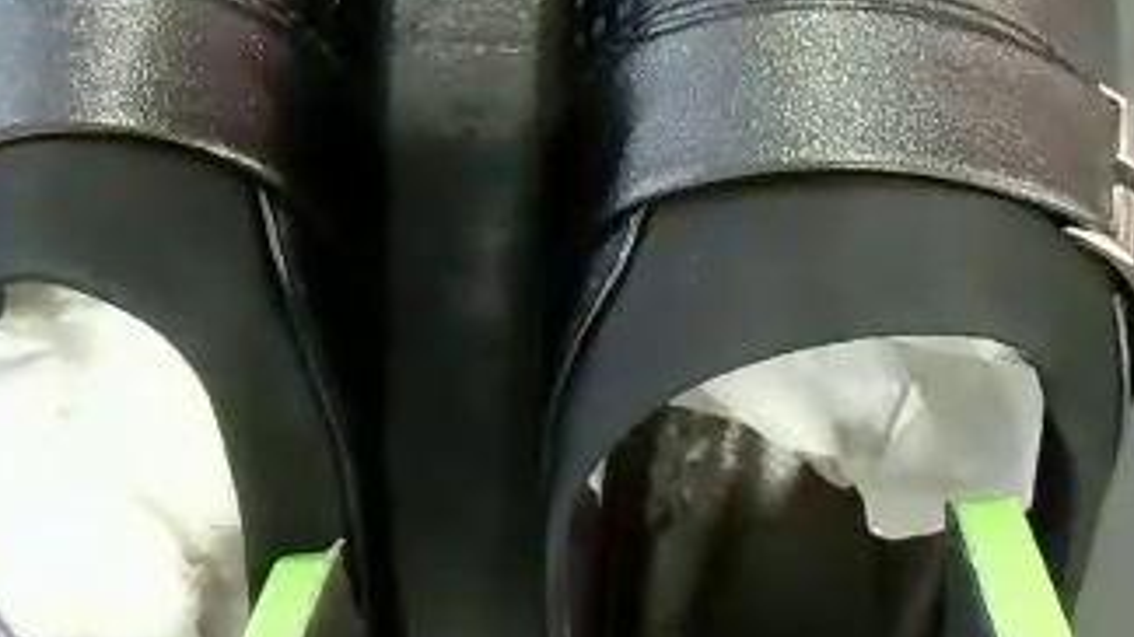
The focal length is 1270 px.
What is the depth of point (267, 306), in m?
0.135
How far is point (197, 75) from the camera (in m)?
0.134
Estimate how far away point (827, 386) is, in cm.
15.2
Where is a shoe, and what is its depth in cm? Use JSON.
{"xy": [845, 110], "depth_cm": 13.3}
